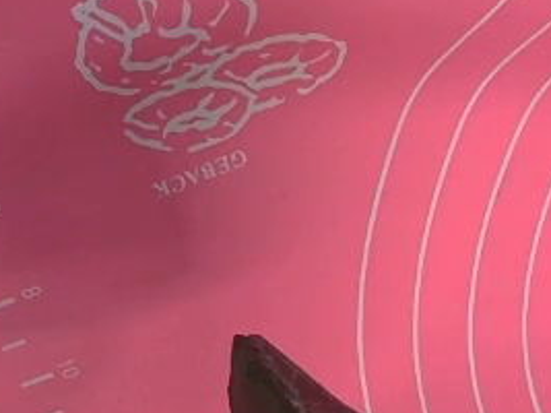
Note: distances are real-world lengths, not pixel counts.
**Question:** how far apart the spot at pixel (159,389) and the spot at pixel (481,100)
**Answer:** 0.08 meters

**Question:** distance from the spot at pixel (36,52) to the spot at pixel (277,178)?
**Answer:** 0.05 meters

**Question:** How far away does the spot at pixel (50,27) sit from the point where this was shot?
**Answer:** 0.14 meters

**Question:** how far away is the spot at pixel (508,356) from the spot at pixel (50,27)
**Answer:** 0.12 meters

**Question:** What's the distance to the spot at pixel (36,52) from the camera position?
**Answer:** 0.14 meters

**Question:** How far does the spot at pixel (159,389) lie from the point of view of this shot?
**Answer:** 0.18 meters

**Question:** what depth is the spot at pixel (481,100) at
**Answer:** 0.17 meters

**Question:** What's the camera's distance to the spot at pixel (277,178)?
**Answer:** 0.17 meters

